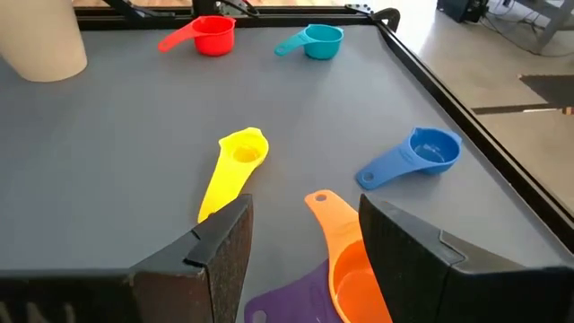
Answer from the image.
<question>From the camera, how far is the purple cup @ (291,296)? Tell me briefly.</question>
<answer>Depth: 204 millimeters.</answer>
<question>Find the distance between the orange cup @ (352,268) and the camera. Tell me briefly.</question>
<answer>242 millimeters, roughly.</answer>
<question>what is distance of the spot at pixel (517,80) to the camera
Tell me briefly.</question>
<answer>Somewhere near 2332 millimeters.</answer>
<question>Depth reading at the spot at pixel (126,169)? Tell me briefly.</question>
<answer>Somewhere near 337 millimeters.</answer>
<question>I'd like the distance from the camera to the spot at pixel (395,212). Tell me briefly.</question>
<answer>Roughly 90 millimeters from the viewpoint.</answer>
